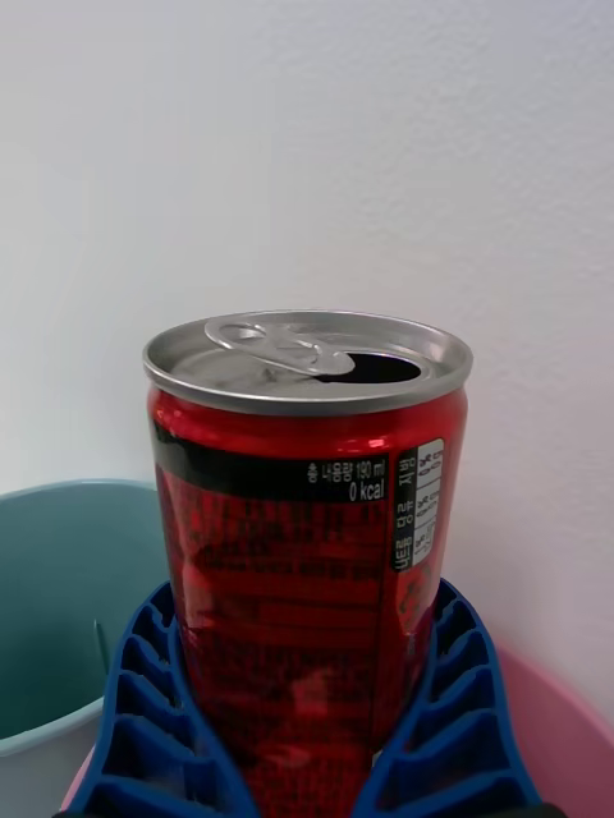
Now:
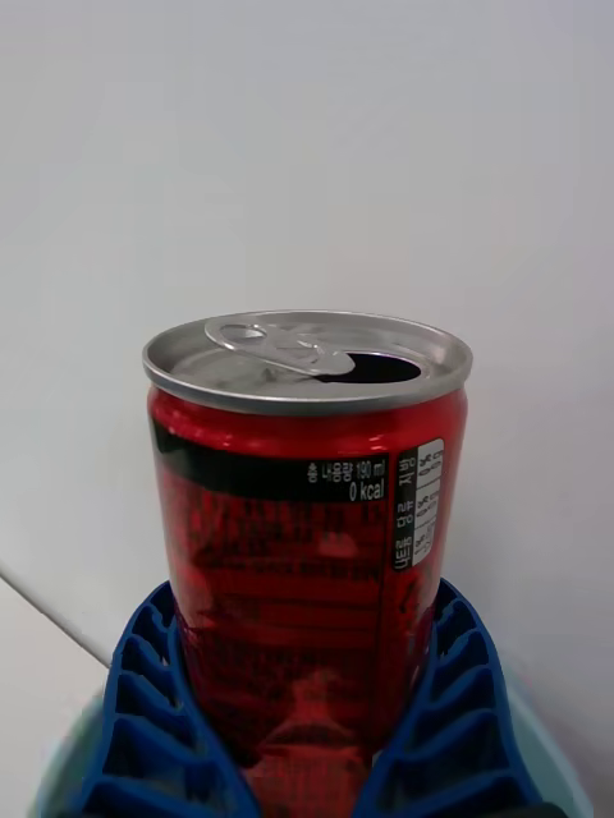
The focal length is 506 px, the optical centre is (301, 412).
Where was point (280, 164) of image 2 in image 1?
[43, 175]
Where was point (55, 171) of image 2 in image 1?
out of view
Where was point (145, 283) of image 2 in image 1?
out of view
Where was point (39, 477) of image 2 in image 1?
out of view
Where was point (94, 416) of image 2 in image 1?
out of view
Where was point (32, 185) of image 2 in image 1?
out of view
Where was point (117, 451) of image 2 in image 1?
out of view
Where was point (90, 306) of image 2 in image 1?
out of view
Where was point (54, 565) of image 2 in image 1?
out of view
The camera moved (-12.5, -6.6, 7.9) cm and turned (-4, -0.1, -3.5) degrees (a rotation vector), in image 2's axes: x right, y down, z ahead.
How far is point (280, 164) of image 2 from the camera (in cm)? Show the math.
Same point in image 1: (43, 175)
Lens distortion: small
Without the rotation = (43, 175) rotated by (4, 0.1, 3.5) degrees = (51, 115)
Parallax in x = 51 − 280 = -229 px
Pixels from centre = 51 − 301 = -250 px
Depth = (focal length × move right − pixels from centre × move ahead) ÷ parallax = (506 × (-12.5) − (-250) × 7.9) ÷ (-229) = (-6325 − (-1975)) ÷ (-229) = -4350 ÷ (-229) = 19.0 cm
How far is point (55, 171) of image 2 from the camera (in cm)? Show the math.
Same point in image 1: out of view, so can't triangulate
Depth ≈ 25.3 cm
